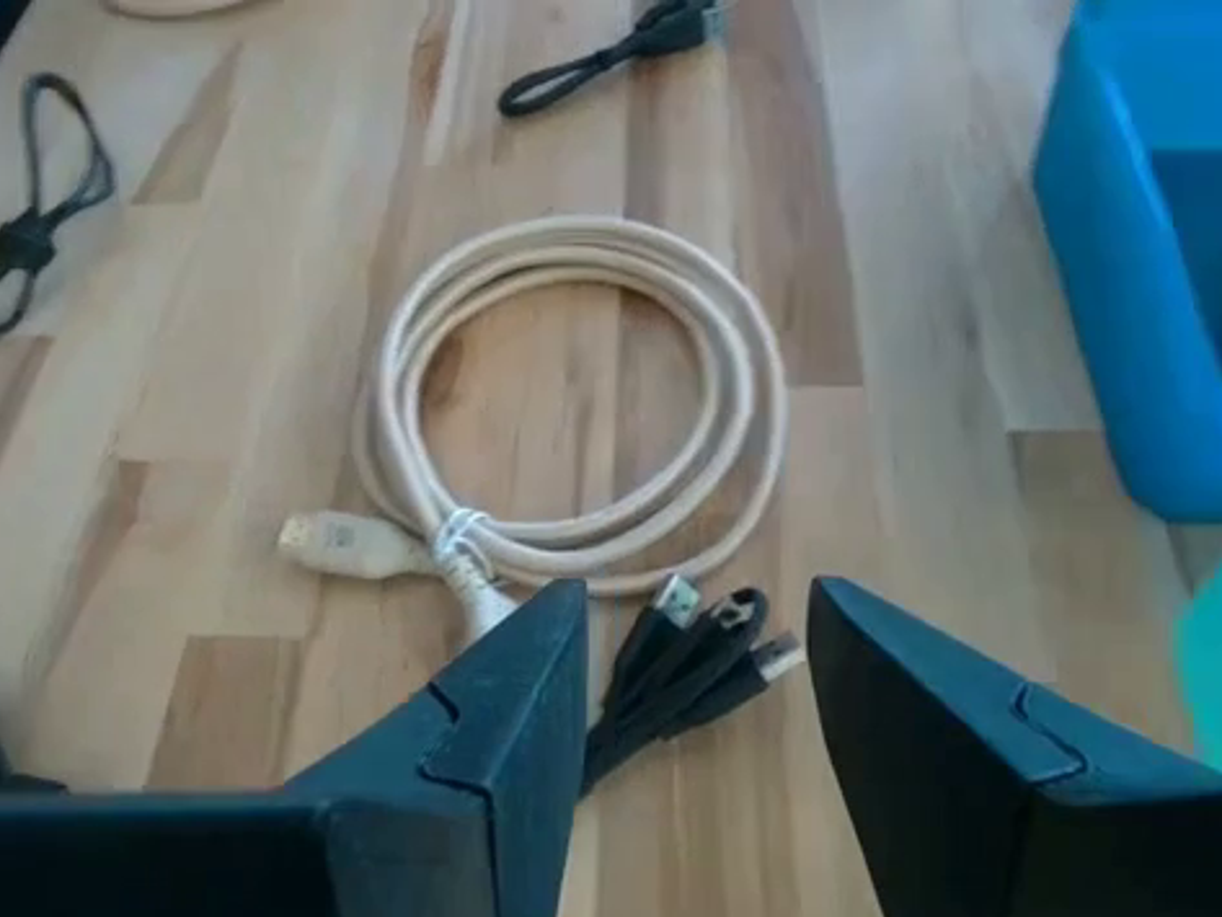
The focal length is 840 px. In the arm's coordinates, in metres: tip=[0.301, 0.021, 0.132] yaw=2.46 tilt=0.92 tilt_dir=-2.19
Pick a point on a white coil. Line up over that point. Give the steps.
White coil: at (577, 399)
Spot straight below the gripper: (710, 806)
Offset right in the image ≈ -0.042 m
Offset up in the image ≈ 0.136 m
Image right, in the arm's axes = (cos(yaw), sin(yaw)) = (cos(2.46), sin(2.46)) = (-0.777, 0.630)
Image up, in the arm's axes = (-sin(yaw), cos(yaw)) = (-0.630, -0.777)
Move = offset right × image right + offset up × image up = -0.042 × (-0.777, 0.630) + 0.136 × (-0.630, -0.777) = (-0.053, -0.132) m
New position = tip + move = (0.301, 0.021) + (-0.053, -0.132) = (0.248, -0.111) m
Distance to move = √((-0.053)² + (-0.132)²) = 0.142 m
Lined up already (within 0.02 m)? 0.142 ≥ 0.02, so no
